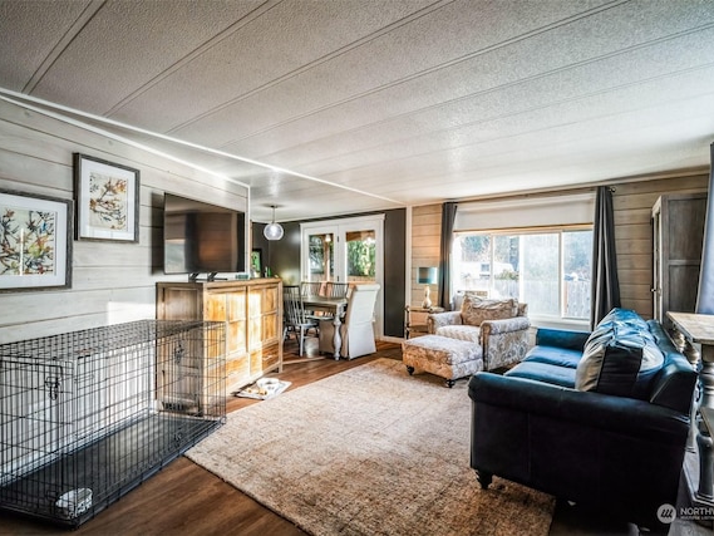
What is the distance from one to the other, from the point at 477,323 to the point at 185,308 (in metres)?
3.50

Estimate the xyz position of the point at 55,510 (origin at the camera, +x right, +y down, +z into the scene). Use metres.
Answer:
(-1.50, 1.21, 1.78)

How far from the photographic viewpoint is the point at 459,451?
2.51 meters

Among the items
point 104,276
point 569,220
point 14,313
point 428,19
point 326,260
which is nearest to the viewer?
point 428,19

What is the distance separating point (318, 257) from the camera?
7.33 metres

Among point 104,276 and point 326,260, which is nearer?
point 104,276

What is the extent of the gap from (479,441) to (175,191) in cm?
324

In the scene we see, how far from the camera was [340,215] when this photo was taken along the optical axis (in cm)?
690

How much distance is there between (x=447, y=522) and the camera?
5.90 feet

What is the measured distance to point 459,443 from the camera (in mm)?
2616

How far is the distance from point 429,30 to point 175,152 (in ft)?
8.33

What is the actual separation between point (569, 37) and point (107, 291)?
3.26 metres

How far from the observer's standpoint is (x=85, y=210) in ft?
8.37

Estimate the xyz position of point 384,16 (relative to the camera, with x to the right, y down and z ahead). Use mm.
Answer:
(109, -1006, 1460)

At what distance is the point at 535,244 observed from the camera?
199 inches

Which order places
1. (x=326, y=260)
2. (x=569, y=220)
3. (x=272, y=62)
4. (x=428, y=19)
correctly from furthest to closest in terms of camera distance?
(x=326, y=260), (x=569, y=220), (x=272, y=62), (x=428, y=19)

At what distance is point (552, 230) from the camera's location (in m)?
4.85

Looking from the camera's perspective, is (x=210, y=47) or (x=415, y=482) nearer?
(x=210, y=47)

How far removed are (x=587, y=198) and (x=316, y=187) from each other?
11.1 feet

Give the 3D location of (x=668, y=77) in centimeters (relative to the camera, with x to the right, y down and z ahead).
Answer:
(165, -101, 197)

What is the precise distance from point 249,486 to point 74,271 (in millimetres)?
1862

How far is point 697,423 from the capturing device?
7.99ft

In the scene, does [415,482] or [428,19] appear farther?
[415,482]
